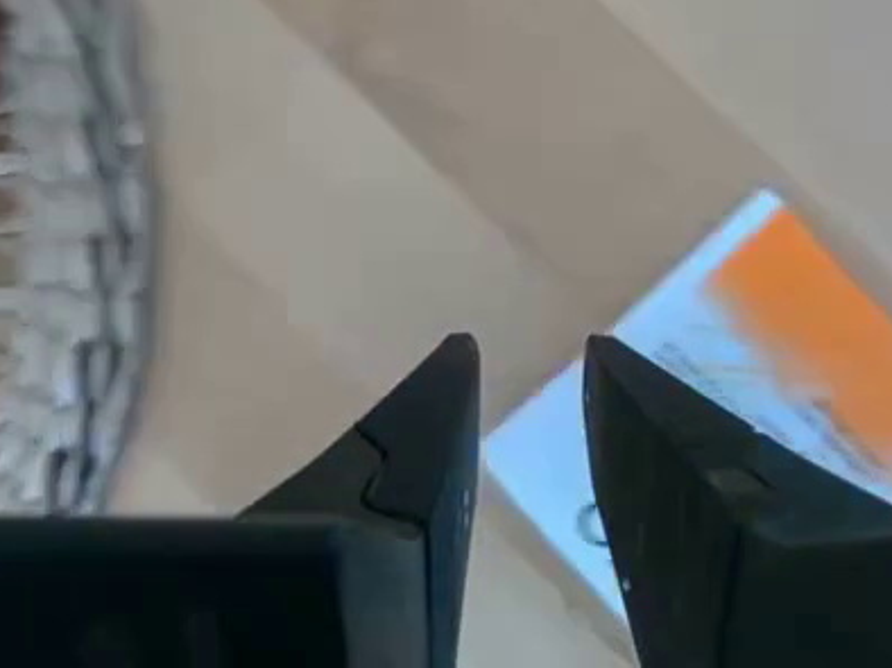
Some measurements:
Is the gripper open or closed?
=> The gripper is open, with a gap between its fingertips.
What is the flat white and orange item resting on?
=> A light wood-look surface.
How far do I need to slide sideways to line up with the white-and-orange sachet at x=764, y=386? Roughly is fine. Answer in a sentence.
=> Centering the tool tip on the white-and-orange sachet at x=764, y=386 calls for a sideways translation of 5 centimetres right.
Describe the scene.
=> Two black gripper fingers reach in from the bottom of the view over a light wood-look surface. A flat white item with an orange section lies at the right, partly behind one finger. At the left edge is part of a grey, woven-looking object with a curved rim.
